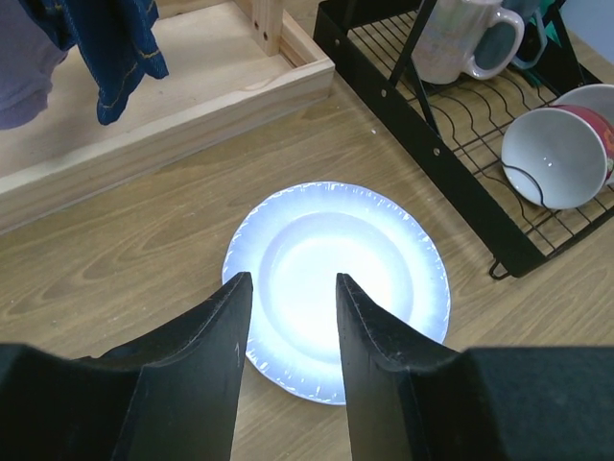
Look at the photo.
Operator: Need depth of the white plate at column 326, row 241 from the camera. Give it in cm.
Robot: ~37.0 cm
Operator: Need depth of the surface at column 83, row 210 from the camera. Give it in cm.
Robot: ~37.5 cm
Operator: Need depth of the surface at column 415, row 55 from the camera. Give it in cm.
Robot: ~48.4 cm
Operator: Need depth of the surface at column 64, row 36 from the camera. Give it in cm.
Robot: ~22.8 cm
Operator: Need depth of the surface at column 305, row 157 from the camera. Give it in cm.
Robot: ~44.6 cm
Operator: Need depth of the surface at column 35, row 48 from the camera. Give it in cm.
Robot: ~28.6 cm
